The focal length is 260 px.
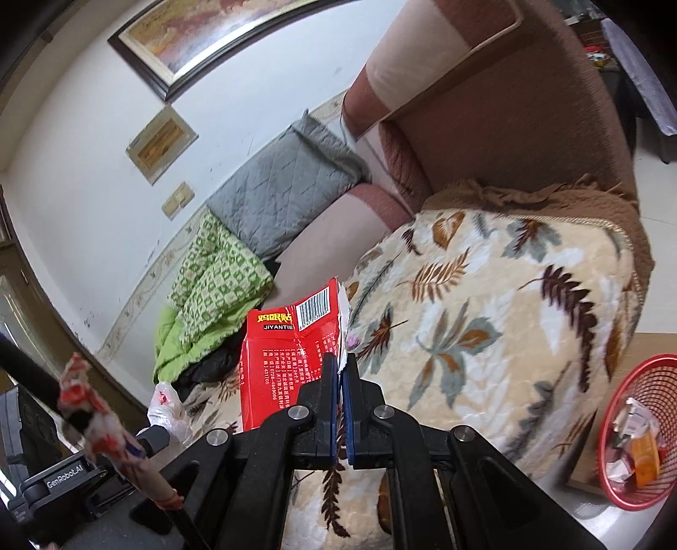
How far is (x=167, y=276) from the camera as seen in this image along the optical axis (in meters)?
1.075

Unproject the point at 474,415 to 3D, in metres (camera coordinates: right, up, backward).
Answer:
(0.162, -0.141, -0.244)

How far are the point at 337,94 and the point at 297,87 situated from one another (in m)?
0.196

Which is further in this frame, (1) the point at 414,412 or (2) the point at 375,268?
(2) the point at 375,268

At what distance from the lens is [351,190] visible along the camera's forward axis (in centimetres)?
96.7

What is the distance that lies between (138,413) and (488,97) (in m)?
1.970

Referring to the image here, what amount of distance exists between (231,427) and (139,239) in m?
1.009

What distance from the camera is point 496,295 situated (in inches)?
13.20

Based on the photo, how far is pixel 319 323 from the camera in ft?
0.459

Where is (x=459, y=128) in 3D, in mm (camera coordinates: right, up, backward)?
(337, 441, -534)

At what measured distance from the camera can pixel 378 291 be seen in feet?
2.062

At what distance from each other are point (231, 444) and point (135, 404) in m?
1.616

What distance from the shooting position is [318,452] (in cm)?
6.5

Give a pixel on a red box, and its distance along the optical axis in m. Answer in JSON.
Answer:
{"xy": [288, 360], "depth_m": 0.140}

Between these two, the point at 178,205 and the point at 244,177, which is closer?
the point at 244,177

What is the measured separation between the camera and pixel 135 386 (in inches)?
45.05

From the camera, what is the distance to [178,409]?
0.172m

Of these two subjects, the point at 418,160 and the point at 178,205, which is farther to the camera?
the point at 178,205
